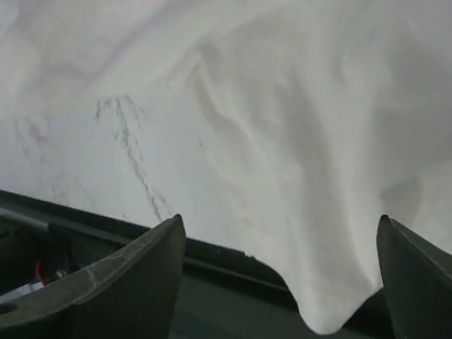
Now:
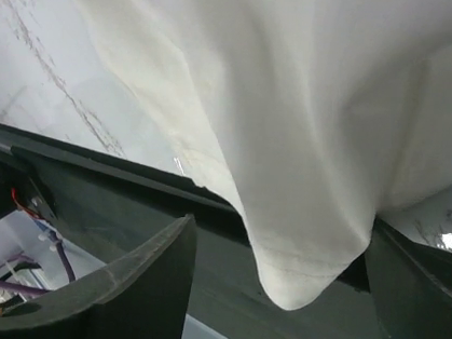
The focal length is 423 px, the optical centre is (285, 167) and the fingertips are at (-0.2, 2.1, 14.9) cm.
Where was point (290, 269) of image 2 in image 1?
[326, 301]
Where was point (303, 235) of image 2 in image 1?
[336, 278]
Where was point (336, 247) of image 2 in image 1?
[356, 288]
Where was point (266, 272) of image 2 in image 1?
[308, 303]
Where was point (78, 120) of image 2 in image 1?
[144, 202]
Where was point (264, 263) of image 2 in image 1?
[308, 296]
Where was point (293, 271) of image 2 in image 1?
[328, 303]
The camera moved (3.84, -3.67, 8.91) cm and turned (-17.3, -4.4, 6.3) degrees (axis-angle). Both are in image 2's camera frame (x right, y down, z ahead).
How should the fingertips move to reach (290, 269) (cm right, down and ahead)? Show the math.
Match in image 1: (326, 301)
Lens distortion: small
Without the rotation = (326, 301) rotated by (17.3, 4.4, -6.3) degrees = (364, 163)
Shift in y = 163 − 269 = -106 px
Pixels from centre = 163 − 167 = -4 px
Depth = (focal length × move down − pixels from centre × move ahead) / shift = (423 × (-3.67) − (-4) × 8.91) / (-106) = (-1552.41 − (-35.64)) / (-106) = -1516.77 / (-106) = 14.3 cm
Right of the camera = (x − centre x) × depth / focal length = (290 − 285) × 14.3 / 423 = 0.2 cm
Down from the camera = (y − centre y) × depth / focal length = (269 − 167) × 14.3 / 423 = 3.4 cm
Offset = (right, down, depth) − fingertips = (0.2, 3.4, 14.3) − (-0.2, 2.1, 14.9) = (0.4, 1.3, -0.6) cm
Would the fingertips close on that exact spot? yes
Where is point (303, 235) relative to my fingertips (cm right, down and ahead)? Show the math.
Match in image 1: (336, 278)
Lens distortion: small
Without the rotation = (336, 278) rotated by (17.3, 4.4, -6.3) degrees = (372, 141)
Shift in y = 141 − 235 = -94 px
Pixels from centre = 141 − 167 = -26 px
Depth = (focal length × move down − pixels from centre × move ahead) / shift = (423 × (-3.67) − (-26) × 8.91) / (-94) = (-1552.41 − (-231.66)) / (-94) = -1320.75 / (-94) = 14.1 cm
Right of the camera = (x − centre x) × depth / focal length = (303 − 285) × 14.1 / 423 = 0.6 cm
Down from the camera = (y − centre y) × depth / focal length = (235 − 167) × 14.1 / 423 = 2.3 cm
Offset = (right, down, depth) − fingertips = (0.6, 2.3, 14.1) − (-0.2, 2.1, 14.9) = (0.8, 0.2, -0.8) cm
Would the fingertips close on that exact spot? yes
